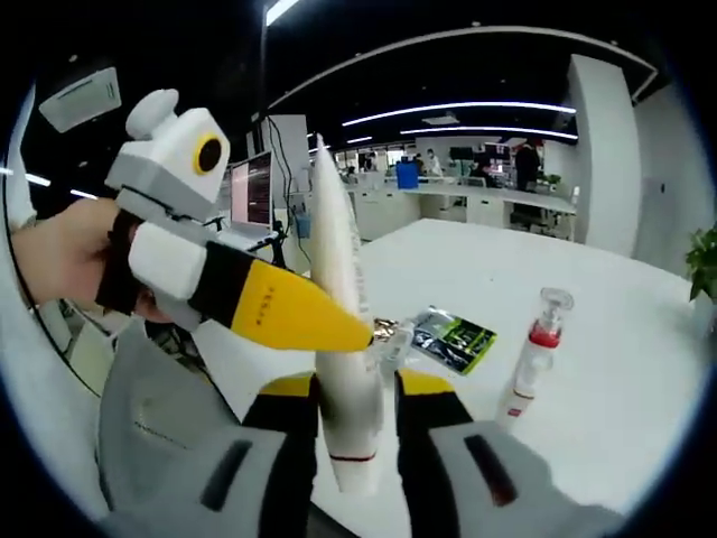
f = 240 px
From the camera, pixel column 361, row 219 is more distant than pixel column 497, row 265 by 257.8 centimetres.
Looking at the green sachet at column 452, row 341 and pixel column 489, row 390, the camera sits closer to pixel column 489, row 390.
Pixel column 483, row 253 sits 69.7 centimetres from the camera.
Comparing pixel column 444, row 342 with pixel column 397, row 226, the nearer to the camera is pixel column 444, row 342.
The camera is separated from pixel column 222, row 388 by 30.1 centimetres.
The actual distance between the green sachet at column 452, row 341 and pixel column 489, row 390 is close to 11.7 centimetres.
